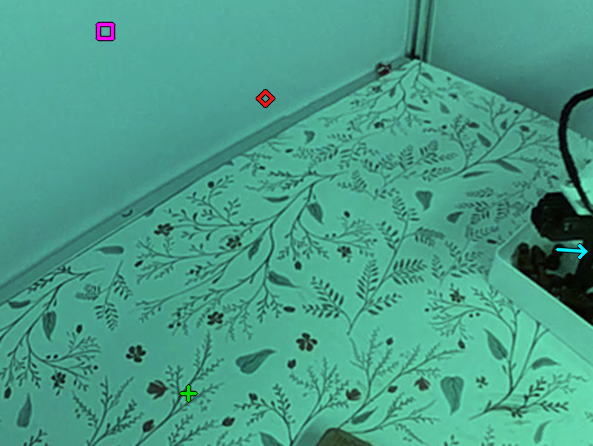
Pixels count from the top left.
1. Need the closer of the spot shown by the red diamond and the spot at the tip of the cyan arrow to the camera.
the spot at the tip of the cyan arrow
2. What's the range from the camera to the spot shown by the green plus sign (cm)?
38.4cm
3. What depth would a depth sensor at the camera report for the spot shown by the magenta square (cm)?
44.0cm
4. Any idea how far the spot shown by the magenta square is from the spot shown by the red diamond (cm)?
24.8cm
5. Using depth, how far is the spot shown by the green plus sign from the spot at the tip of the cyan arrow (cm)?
34.9cm
